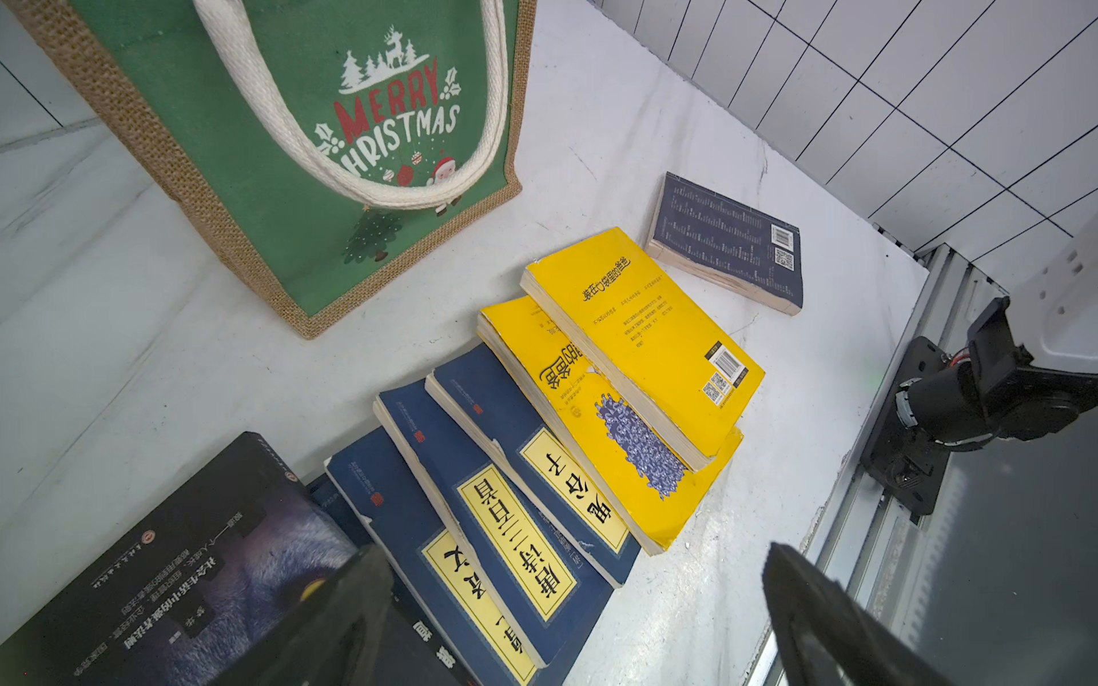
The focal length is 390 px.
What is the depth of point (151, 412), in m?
0.267
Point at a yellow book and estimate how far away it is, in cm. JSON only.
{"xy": [684, 375], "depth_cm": 32.6}
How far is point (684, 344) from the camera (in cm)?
34.7
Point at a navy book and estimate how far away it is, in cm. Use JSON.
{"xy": [715, 236], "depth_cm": 44.1}
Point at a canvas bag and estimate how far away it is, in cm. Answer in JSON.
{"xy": [322, 124], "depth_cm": 21.0}
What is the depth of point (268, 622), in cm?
20.0
